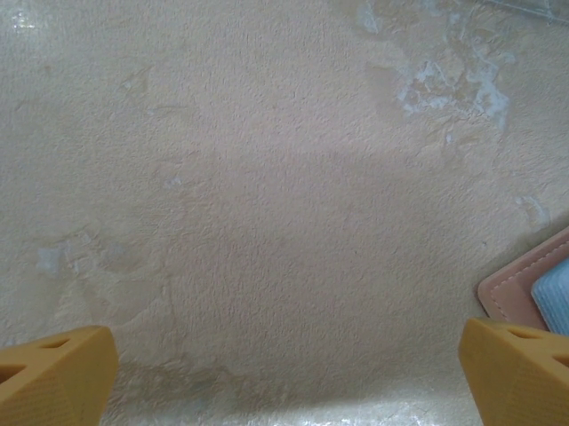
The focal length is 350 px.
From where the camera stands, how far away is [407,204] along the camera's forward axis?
119mm

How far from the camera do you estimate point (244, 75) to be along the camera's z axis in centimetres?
11.7

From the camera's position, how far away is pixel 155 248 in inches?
4.32

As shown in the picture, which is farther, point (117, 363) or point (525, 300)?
point (525, 300)

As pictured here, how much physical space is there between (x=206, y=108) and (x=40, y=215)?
0.062 m

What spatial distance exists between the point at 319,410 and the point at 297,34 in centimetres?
12.6

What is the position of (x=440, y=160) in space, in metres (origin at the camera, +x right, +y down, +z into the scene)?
(0.056, -0.018, 0.121)

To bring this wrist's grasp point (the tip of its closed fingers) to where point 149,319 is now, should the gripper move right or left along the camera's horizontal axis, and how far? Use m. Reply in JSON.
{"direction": "left", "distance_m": 0.042}

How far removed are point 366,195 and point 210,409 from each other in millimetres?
85

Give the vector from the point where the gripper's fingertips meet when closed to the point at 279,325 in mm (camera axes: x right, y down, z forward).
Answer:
(-1, 3, 18)

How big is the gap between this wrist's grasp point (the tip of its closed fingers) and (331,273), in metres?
0.029

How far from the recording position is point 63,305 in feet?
0.347

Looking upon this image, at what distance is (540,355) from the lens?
6.9 cm

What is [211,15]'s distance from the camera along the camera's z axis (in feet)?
0.386

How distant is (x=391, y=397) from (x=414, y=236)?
53mm

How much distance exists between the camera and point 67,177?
0.109 meters

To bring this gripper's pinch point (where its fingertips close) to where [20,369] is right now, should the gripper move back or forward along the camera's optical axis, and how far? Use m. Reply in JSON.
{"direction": "back", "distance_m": 0.024}

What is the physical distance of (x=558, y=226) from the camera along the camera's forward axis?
0.404ft

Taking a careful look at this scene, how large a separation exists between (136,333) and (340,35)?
0.395 feet

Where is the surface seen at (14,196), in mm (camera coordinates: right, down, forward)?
(-83, -4, 107)

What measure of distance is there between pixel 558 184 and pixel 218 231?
0.123 meters

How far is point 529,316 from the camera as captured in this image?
4.61 inches

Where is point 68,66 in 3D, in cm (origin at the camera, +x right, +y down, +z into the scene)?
(-6.9, -4.7, 11.2)
